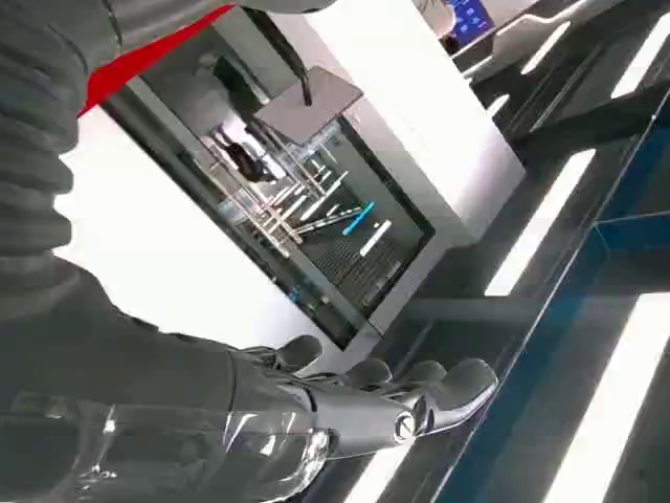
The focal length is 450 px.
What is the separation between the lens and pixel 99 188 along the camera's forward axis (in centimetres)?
272.7

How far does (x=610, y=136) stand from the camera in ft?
10.13

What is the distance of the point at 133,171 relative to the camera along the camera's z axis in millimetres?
2810

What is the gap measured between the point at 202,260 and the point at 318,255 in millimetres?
847

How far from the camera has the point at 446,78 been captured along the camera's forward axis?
3343mm

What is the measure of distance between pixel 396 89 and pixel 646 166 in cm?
167.1

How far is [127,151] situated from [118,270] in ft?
2.33

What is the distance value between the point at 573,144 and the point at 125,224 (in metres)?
3.21

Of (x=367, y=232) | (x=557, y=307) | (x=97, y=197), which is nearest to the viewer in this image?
(x=557, y=307)

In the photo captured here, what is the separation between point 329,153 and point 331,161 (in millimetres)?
66

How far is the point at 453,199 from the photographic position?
3.29m

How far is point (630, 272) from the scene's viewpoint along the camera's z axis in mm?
2056

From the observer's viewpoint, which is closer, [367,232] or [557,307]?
[557,307]

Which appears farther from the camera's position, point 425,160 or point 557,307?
point 425,160

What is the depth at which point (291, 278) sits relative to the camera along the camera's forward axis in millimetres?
3274

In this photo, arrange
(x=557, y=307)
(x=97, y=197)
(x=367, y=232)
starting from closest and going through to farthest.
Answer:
(x=557, y=307) → (x=97, y=197) → (x=367, y=232)

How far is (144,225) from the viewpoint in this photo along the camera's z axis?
9.243ft

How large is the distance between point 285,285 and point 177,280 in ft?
2.39

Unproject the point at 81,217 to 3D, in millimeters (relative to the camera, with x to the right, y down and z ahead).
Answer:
(-1415, -190, 2676)

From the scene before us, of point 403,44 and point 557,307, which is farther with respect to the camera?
point 403,44

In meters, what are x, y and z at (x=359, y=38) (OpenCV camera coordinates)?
(0.175, -1.454, 3.082)

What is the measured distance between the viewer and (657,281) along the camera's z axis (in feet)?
6.29

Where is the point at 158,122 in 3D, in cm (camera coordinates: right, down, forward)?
(-110.1, -81.6, 296.7)
